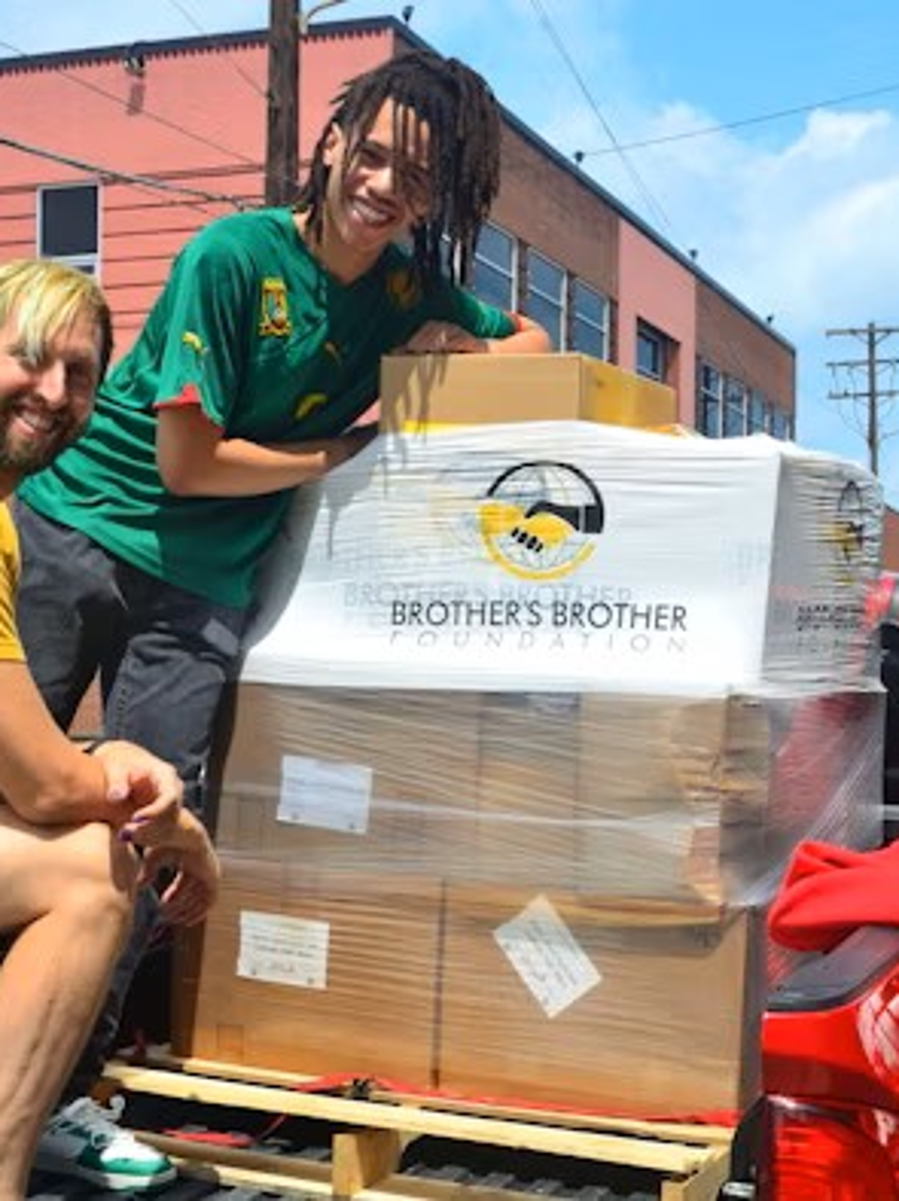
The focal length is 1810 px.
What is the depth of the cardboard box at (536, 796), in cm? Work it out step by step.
Endpoints: (529, 692), (529, 887)
Real span: about 30.0 cm
Span in the image = 887 - 692 = 195 px
Depth = focal length * real span / span in the image = 1810 * 30.0 / 195 = 278.5 cm
